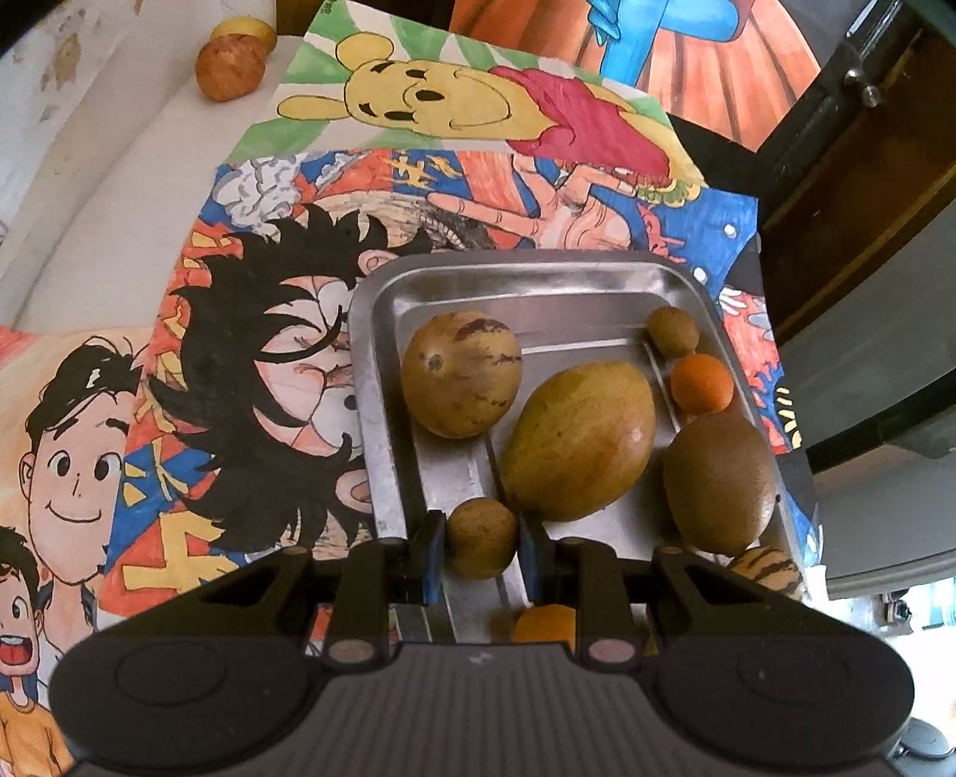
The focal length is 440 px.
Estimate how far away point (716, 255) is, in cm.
25.2
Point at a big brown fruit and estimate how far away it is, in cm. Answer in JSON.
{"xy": [717, 482], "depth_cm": 15.8}
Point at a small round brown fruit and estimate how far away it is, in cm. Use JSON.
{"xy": [481, 532], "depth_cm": 13.5}
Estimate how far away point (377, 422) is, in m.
0.169
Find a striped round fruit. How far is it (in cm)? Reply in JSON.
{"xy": [460, 374], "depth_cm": 15.6}
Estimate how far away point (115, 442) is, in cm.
14.8
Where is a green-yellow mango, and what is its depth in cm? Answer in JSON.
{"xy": [578, 441], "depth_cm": 14.8}
